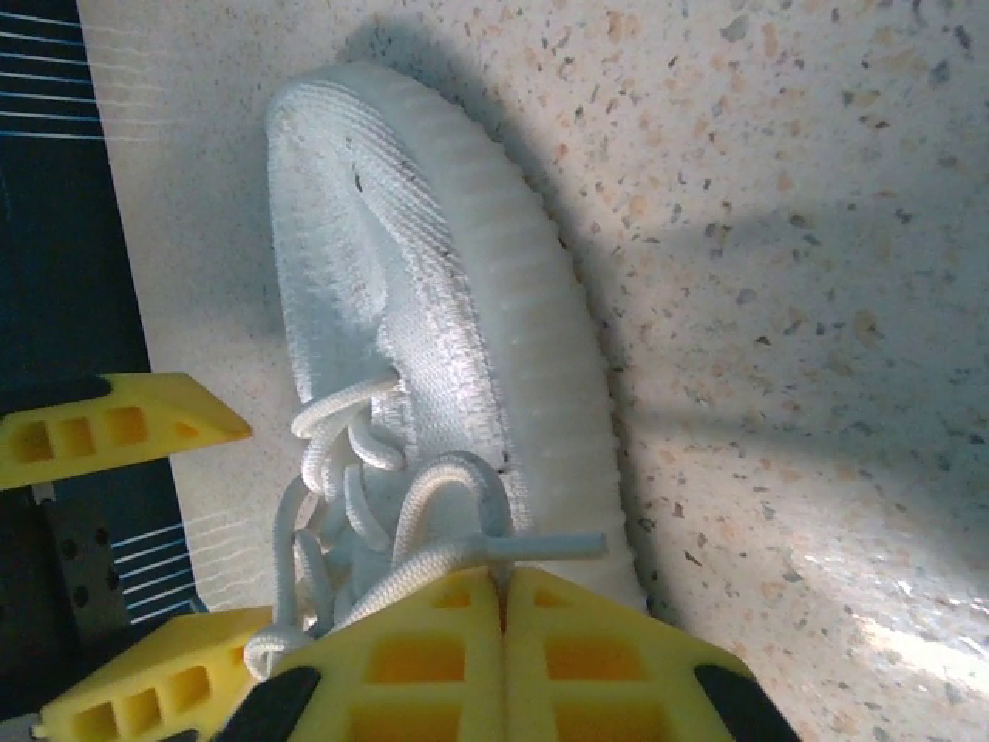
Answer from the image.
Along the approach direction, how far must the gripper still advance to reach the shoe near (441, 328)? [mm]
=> 51 millimetres
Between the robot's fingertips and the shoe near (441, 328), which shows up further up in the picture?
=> the shoe near (441, 328)
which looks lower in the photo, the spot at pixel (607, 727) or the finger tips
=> the spot at pixel (607, 727)
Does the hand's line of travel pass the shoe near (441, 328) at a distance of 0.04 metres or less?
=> yep
